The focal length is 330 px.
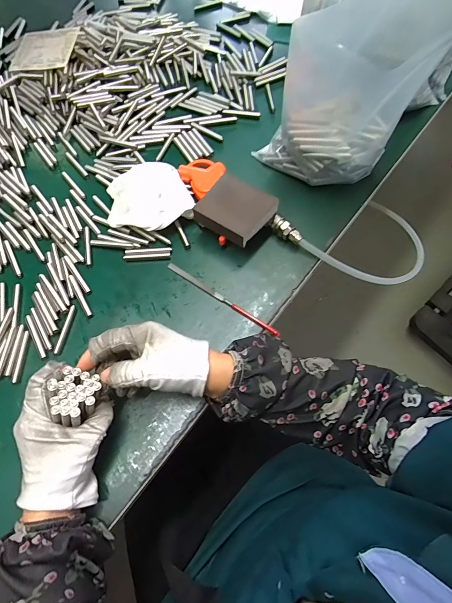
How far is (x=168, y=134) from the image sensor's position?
495mm

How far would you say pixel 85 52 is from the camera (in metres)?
0.537

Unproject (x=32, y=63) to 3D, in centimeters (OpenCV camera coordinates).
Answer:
(-31.9, -39.4, 54.0)

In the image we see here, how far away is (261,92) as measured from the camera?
0.545 m

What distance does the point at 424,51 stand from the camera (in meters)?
0.300

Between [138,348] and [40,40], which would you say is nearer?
[138,348]

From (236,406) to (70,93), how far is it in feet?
1.759

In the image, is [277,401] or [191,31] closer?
[277,401]

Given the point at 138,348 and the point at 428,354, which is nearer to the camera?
the point at 138,348

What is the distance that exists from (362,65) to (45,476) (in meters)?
0.492

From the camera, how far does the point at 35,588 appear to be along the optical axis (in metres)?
0.240

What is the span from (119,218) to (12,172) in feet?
0.637

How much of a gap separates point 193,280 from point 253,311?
83mm

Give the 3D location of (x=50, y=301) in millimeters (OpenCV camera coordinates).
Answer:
(-208, 0, 387)

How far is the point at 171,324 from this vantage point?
381 mm

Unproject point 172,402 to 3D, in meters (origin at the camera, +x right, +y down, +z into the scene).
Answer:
(-0.057, 0.107, 0.348)

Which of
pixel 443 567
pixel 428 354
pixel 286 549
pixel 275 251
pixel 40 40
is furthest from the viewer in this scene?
pixel 428 354

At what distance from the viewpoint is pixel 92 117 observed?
19.82 inches

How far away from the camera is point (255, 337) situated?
0.365 metres

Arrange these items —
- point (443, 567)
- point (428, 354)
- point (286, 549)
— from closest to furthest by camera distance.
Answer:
1. point (443, 567)
2. point (286, 549)
3. point (428, 354)

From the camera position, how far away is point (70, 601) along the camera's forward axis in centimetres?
25.0

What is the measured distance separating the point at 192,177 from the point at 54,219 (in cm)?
19.3

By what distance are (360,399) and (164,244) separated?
28.9 centimetres
